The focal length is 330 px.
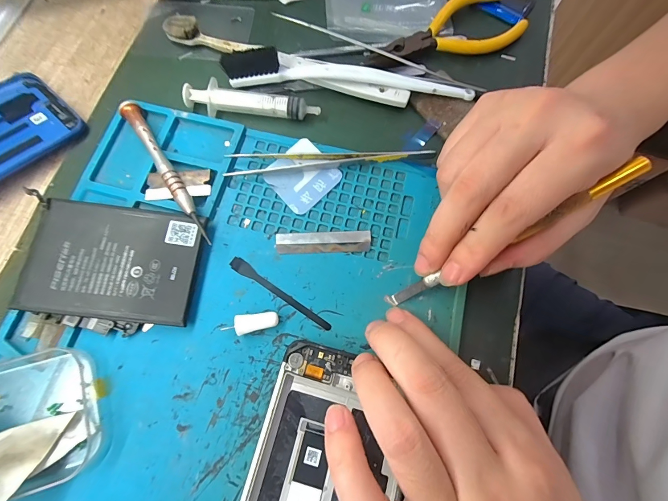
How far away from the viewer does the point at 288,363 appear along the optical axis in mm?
173

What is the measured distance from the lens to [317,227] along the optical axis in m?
0.203

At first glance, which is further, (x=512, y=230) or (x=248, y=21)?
(x=248, y=21)

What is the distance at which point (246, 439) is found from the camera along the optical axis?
0.552 ft

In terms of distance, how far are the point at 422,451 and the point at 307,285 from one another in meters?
0.102

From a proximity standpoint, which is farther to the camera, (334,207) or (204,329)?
(334,207)

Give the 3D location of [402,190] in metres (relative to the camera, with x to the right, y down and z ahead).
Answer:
(0.044, -0.039, 0.210)

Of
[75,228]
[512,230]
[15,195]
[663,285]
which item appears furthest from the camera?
[663,285]

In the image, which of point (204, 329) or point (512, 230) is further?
point (204, 329)

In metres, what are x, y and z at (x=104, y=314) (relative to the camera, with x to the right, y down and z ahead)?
(-0.123, 0.034, 0.175)

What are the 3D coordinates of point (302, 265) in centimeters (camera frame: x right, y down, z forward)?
(-1.9, 0.9, 19.6)

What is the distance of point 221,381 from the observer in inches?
6.94

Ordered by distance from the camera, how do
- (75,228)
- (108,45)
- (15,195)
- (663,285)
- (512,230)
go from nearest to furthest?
1. (512,230)
2. (75,228)
3. (15,195)
4. (108,45)
5. (663,285)

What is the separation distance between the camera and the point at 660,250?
0.979 m

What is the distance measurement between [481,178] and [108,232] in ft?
0.662

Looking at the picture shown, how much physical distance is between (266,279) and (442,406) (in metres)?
0.114

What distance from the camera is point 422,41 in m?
0.231

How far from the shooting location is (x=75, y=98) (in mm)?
235

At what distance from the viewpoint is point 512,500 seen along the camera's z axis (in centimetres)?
11.9

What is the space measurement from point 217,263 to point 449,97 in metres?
0.190

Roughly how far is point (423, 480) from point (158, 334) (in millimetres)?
151

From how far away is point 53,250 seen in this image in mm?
180

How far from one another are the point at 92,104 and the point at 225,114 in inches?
3.92
